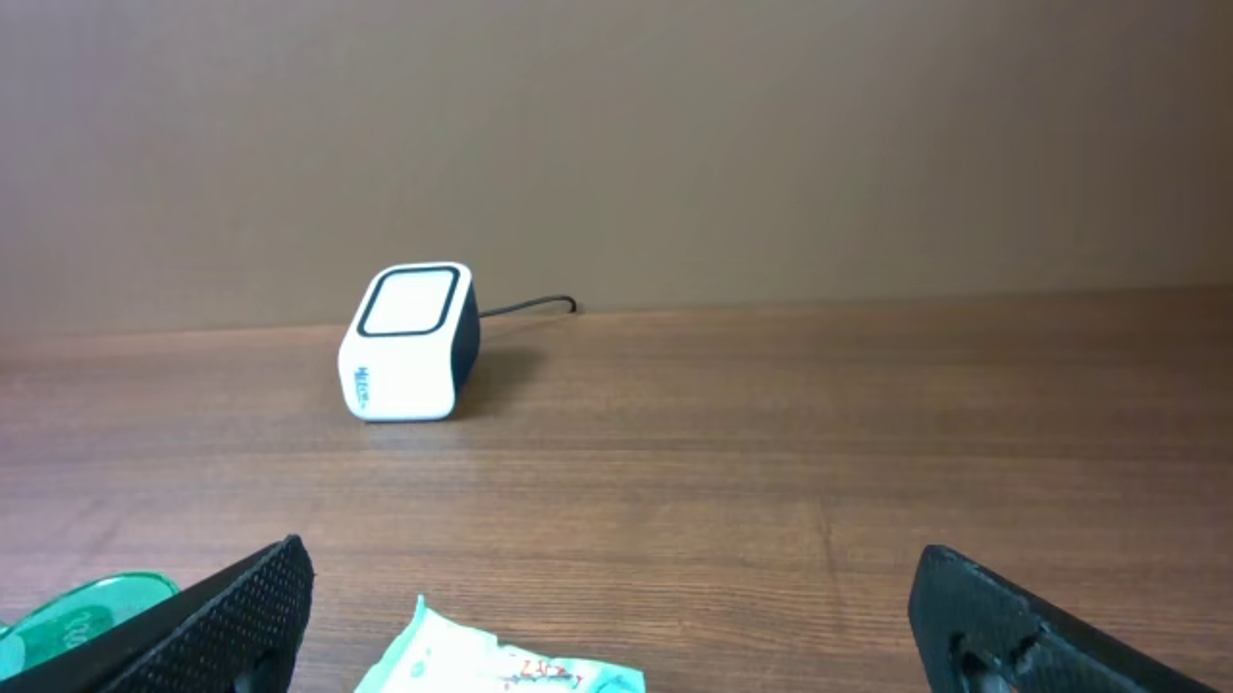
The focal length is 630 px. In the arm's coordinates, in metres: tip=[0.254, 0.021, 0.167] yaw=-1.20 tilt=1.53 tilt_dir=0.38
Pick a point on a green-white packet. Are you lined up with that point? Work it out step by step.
Green-white packet: pixel (447, 657)
Where the gripper would land if it went straight down: below the picture
Error right in the picture: about -0.081 m
Error up in the picture: about 0.101 m
Picture right, in the arm's axes = (cos(yaw), sin(yaw)) = (cos(-1.20), sin(-1.20)) = (0.362, -0.932)
Picture up, in the arm's axes = (-sin(yaw), cos(yaw)) = (0.932, 0.362)
Move = error right * picture right + error up * picture up = -0.081 * (0.362, -0.932) + 0.101 * (0.932, 0.362) = (0.065, 0.112) m
Target = tip + move = (0.254, 0.021) + (0.065, 0.112) = (0.319, 0.133) m
Length of the move = sqrt(0.065^2 + 0.112^2) = 0.129 m
Lined up (within 0.02 m)? 0.129 >= 0.02, so no
